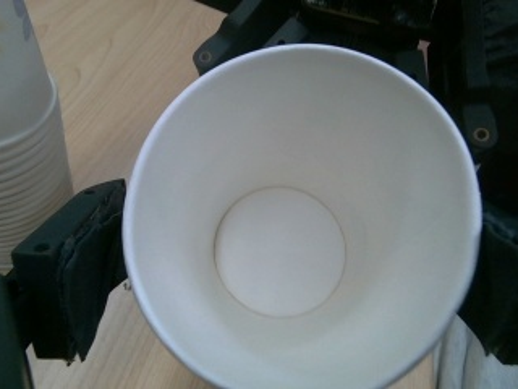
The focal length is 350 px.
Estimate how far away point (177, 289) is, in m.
0.079
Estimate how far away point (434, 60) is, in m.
0.133
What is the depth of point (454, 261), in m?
0.069
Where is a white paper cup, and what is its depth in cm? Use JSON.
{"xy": [303, 211], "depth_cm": 10.8}
